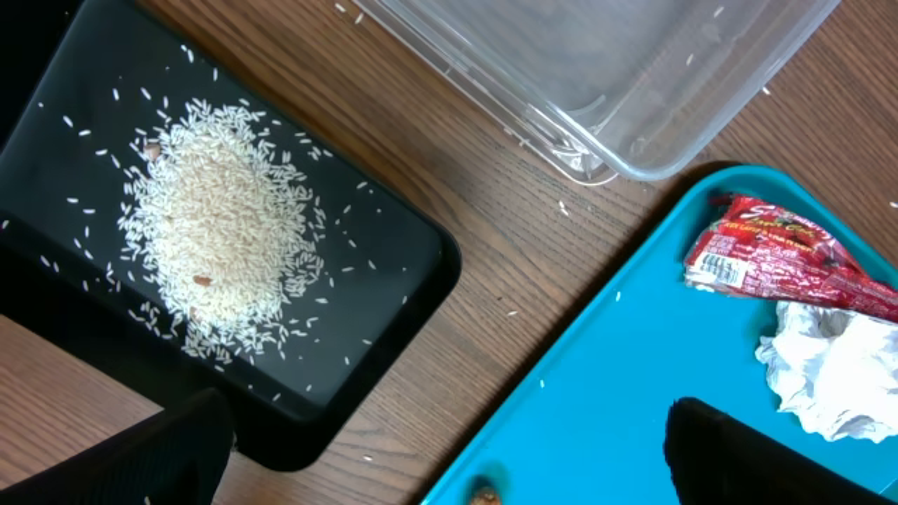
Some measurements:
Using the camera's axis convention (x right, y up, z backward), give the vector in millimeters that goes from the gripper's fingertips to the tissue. [233, -29, -182]
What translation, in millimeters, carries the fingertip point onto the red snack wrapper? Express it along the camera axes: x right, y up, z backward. [191, 34, -177]
